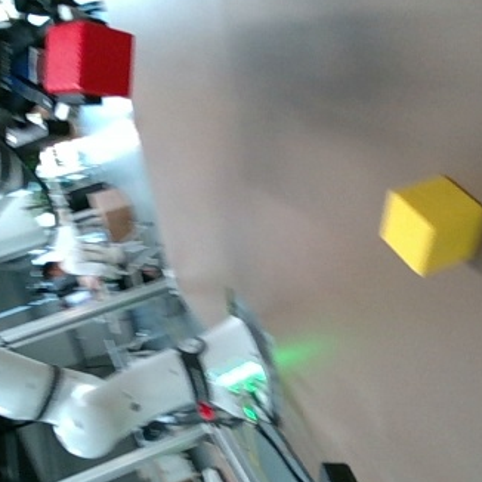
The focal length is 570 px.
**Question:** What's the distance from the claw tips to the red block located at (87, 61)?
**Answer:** 344mm

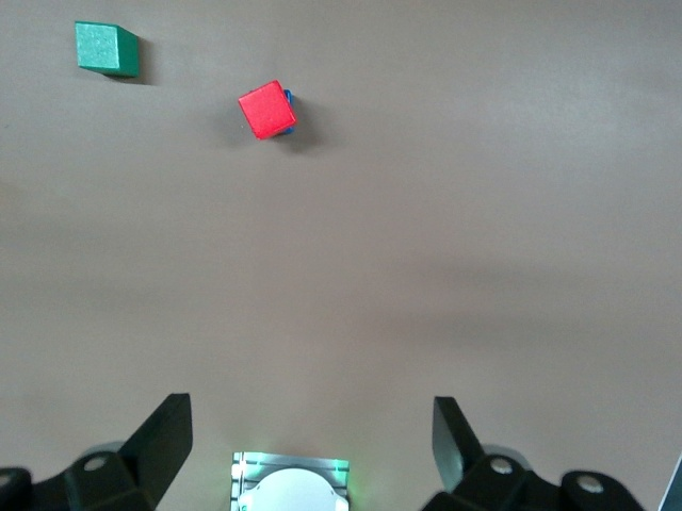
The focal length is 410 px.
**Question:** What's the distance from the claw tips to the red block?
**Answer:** 372mm

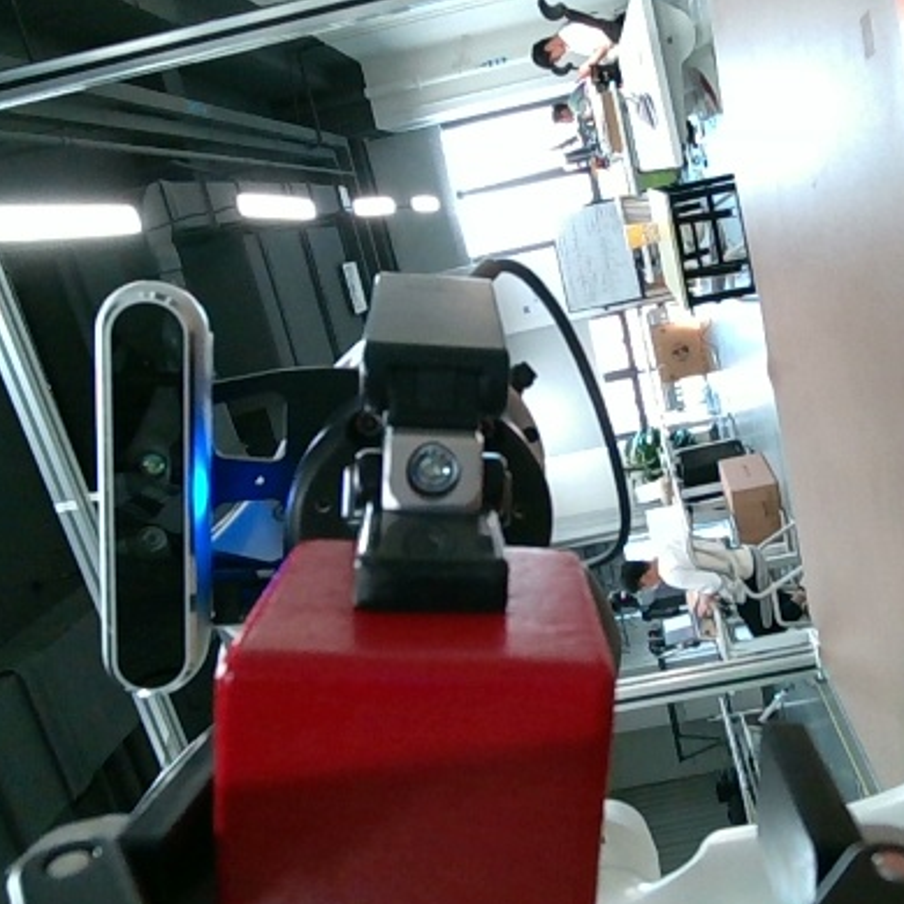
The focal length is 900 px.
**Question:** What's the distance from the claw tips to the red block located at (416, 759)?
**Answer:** 52mm

